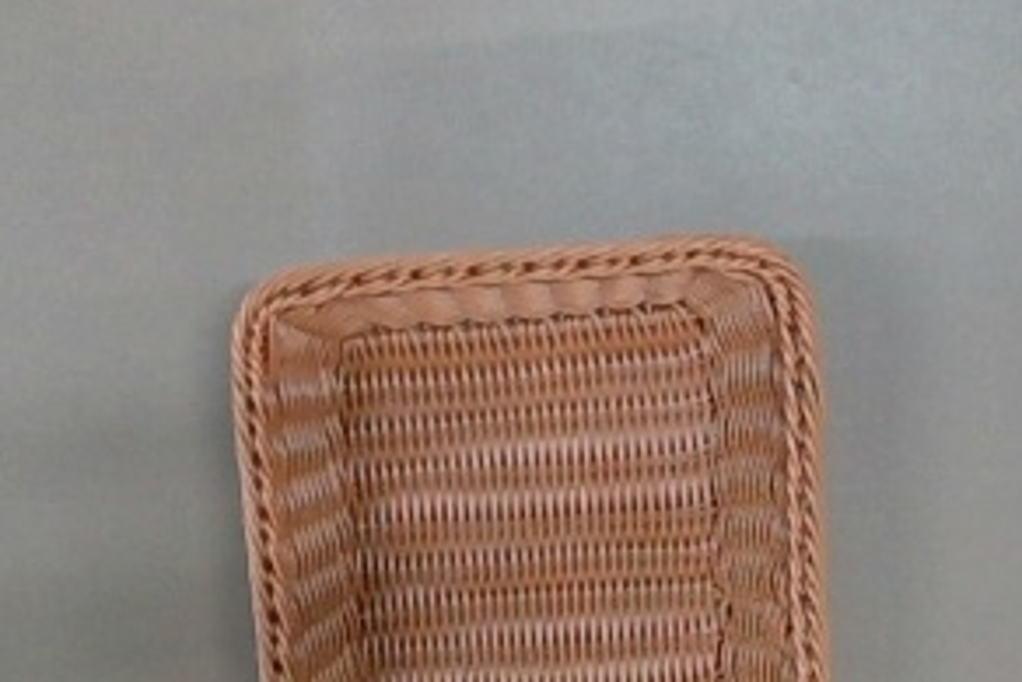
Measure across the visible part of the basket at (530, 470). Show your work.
Real size ≈ 23.8 cm
Opposite edges: (261, 653), (819, 611)
Size in the image = √((819 - 261)² + (653 - 611)²) = 560 px
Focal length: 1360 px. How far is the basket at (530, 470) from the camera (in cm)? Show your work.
Distance = focal length × real size / size in the image = 1360 × 23.8 / 560 = 57.8 cm
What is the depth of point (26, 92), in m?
0.609
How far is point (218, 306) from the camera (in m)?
0.620
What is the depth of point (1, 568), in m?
0.636
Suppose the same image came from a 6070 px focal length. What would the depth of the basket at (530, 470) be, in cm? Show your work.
Distance = focal length × real size / size in the image = 6070 × 23.8 / 560 = 258.0 cm
